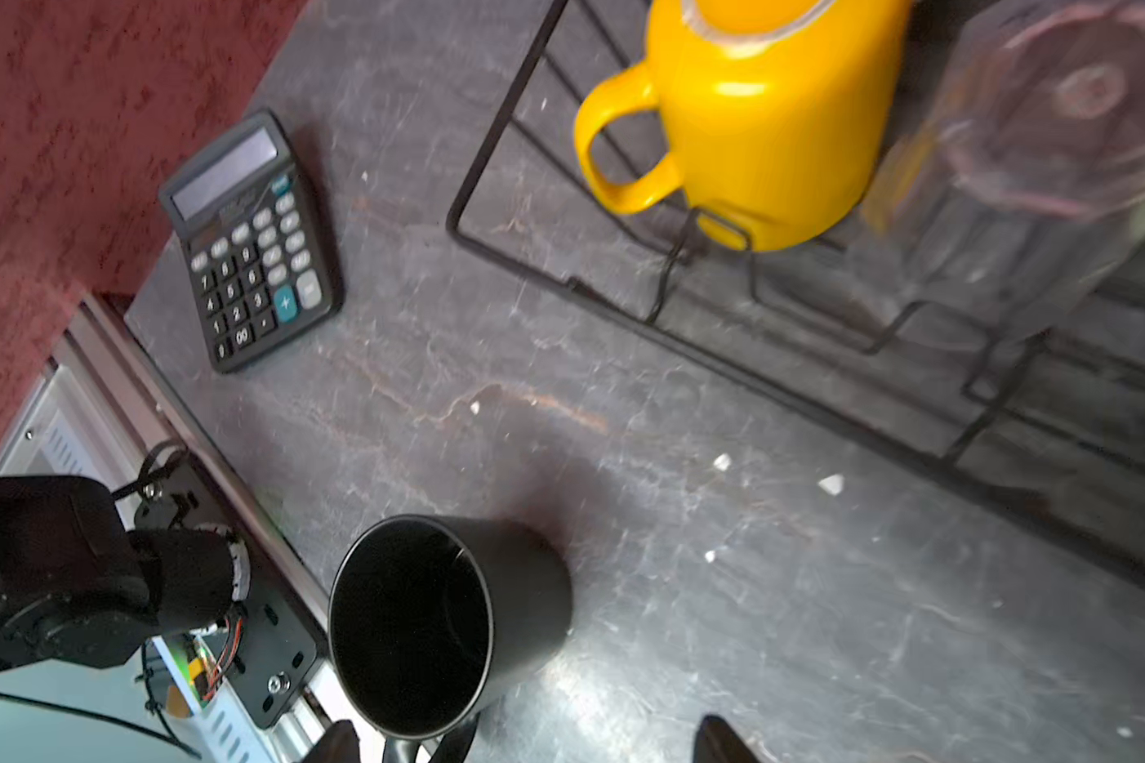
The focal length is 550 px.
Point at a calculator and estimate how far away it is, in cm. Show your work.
Location: (242, 205)
Edges: (219, 137), (283, 343)
Size in pixels = sqrt((283 - 219)^2 + (343 - 137)^2) = 216 px
Physical size: about 14.8 cm
Depth = focal length * physical size / size in pixels = 550 * 14.8 / 216 = 37.7 cm
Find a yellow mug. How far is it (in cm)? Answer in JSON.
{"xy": [765, 76], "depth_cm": 16.8}
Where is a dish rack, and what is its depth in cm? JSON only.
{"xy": [1059, 426], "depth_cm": 22.3}
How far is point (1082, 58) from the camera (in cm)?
14.3
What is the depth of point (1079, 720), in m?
0.21
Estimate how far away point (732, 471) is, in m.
0.27
